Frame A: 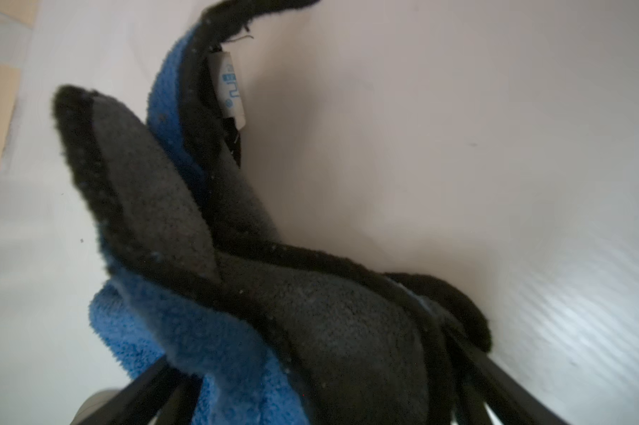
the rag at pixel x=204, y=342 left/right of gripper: left
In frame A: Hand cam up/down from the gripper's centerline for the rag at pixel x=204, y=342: up
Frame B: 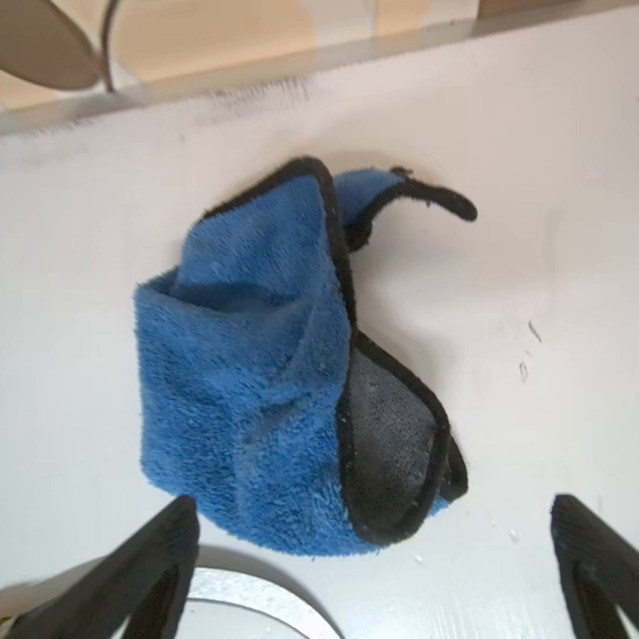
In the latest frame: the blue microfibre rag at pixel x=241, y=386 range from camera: 0.160 m
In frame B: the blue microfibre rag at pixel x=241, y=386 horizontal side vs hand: left
